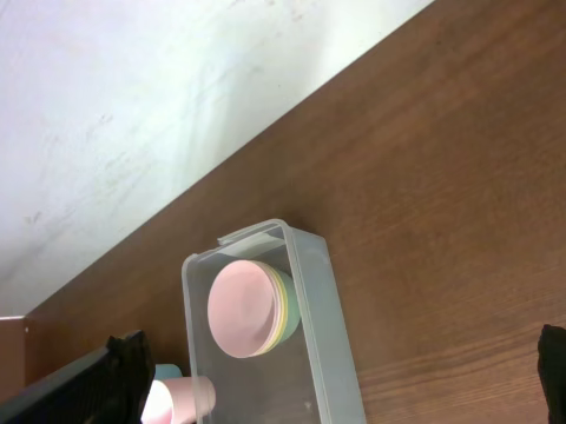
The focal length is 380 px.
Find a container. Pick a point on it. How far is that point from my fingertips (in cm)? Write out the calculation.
Where the fingertips would meet: at (335, 351), depth ≈ 9.5 cm
Container: at (290, 384), depth ≈ 50.9 cm
Forward = object depth - fingertip depth = 50.9 - 9.5 = 41.4 cm
Right of the fingertips ≈ -6.1 cm
Down from the fingertips ≈ 19.8 cm
Total distance = sqrt(forward^2 + right^2 + down^2) = sqrt(41.4^2 + (-6.1)^2 + 19.8^2) = 46.3 cm
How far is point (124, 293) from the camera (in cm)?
75.1
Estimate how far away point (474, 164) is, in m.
0.424
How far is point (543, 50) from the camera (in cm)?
40.4
